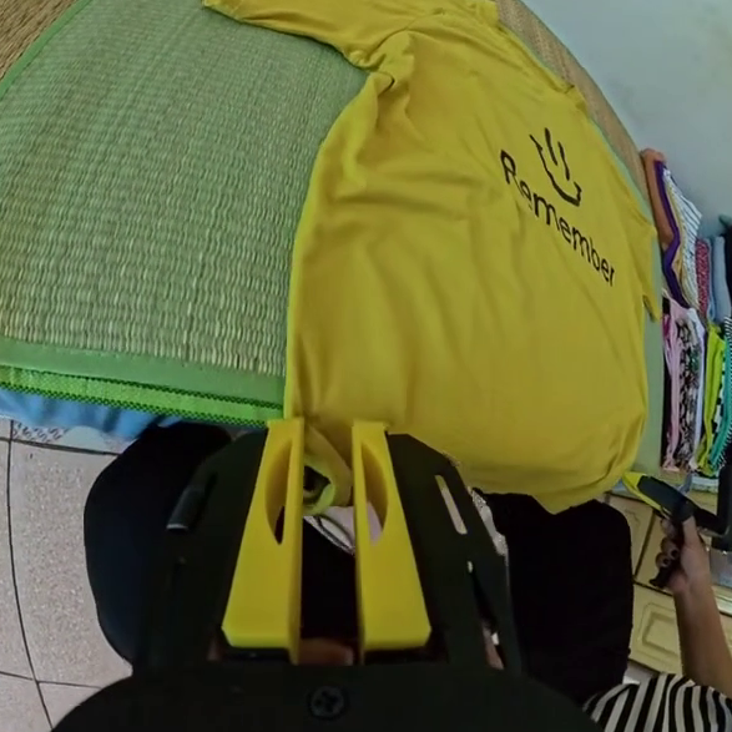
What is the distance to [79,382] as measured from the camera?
18.2cm

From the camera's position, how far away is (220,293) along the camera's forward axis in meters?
0.239

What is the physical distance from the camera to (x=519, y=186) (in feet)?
1.570

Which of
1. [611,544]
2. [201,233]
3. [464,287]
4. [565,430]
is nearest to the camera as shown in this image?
[201,233]

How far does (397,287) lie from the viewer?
0.325m

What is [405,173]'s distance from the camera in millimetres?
344

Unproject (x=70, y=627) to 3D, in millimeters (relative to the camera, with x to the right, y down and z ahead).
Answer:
(-788, 660, 535)

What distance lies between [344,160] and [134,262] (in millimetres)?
205

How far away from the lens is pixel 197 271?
0.232m

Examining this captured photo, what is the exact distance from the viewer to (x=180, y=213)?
23.0 cm

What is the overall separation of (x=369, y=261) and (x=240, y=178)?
130mm

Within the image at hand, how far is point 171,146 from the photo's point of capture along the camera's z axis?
0.230m

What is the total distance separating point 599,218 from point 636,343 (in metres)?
0.298

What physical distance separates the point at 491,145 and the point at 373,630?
0.573 metres

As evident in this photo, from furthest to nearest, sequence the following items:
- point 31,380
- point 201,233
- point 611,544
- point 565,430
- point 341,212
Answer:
point 611,544
point 565,430
point 341,212
point 201,233
point 31,380

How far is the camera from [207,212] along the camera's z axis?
0.241 meters

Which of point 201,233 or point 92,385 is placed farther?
point 201,233

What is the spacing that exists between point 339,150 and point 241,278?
162 mm

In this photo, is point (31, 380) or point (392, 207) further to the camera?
point (392, 207)

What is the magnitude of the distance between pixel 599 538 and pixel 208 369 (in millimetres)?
830

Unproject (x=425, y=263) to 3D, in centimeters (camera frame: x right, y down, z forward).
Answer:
(6.0, -10.3, 34.9)

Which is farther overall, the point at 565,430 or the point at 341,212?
the point at 565,430

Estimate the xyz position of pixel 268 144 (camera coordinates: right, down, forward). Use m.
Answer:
(-0.079, -0.200, 0.277)
